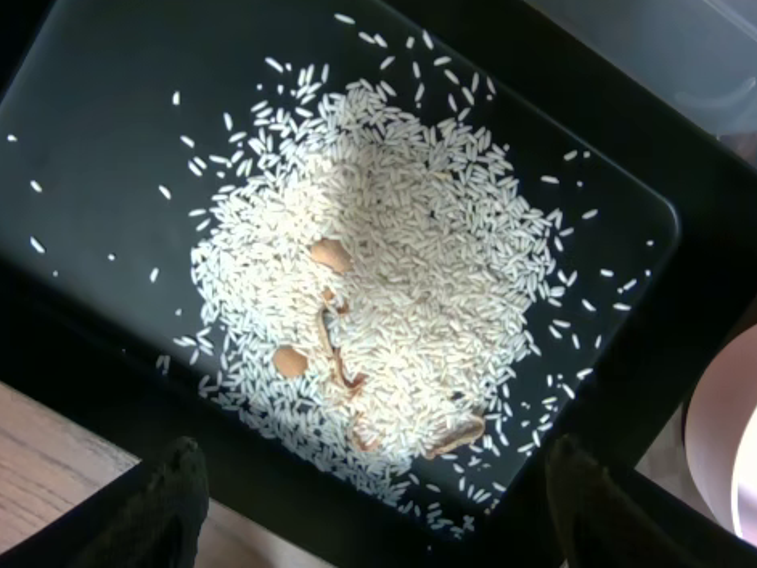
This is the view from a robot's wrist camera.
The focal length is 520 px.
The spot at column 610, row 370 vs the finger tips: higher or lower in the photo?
higher

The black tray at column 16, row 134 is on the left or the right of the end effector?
left

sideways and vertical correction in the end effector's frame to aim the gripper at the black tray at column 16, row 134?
left 13.2 cm, up 3.6 cm

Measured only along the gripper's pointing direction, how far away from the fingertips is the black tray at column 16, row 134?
12.5 cm

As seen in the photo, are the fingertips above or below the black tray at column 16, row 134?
below

